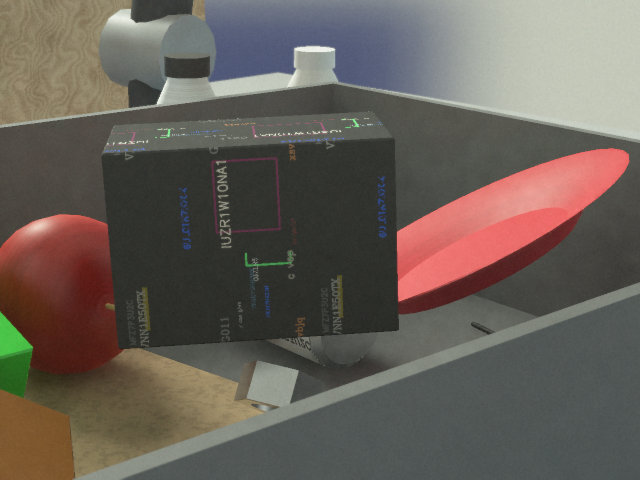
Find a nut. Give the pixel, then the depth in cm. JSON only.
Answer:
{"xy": [274, 386], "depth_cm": 51.4}

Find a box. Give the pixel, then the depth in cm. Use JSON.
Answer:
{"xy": [251, 229], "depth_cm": 48.6}

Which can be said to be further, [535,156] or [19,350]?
[535,156]

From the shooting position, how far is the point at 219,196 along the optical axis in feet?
1.579

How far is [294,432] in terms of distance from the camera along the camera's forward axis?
322 millimetres

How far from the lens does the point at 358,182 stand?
1.590ft

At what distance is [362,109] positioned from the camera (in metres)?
0.821

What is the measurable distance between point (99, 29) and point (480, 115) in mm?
618

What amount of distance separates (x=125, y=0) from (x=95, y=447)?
83.3cm

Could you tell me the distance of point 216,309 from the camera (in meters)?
0.494

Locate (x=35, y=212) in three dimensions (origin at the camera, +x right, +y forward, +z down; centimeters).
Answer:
(-16.4, 70.5, -1.6)

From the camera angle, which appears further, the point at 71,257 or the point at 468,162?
the point at 468,162

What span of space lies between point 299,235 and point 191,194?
0.151 feet

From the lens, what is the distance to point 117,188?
0.477 meters

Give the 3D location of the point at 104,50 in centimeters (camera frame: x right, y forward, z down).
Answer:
(-18.1, 102.7, -15.9)

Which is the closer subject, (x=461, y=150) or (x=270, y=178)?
(x=270, y=178)

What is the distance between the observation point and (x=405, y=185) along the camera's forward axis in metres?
0.803

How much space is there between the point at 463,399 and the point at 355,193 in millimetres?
139

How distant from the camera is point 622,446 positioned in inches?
17.14
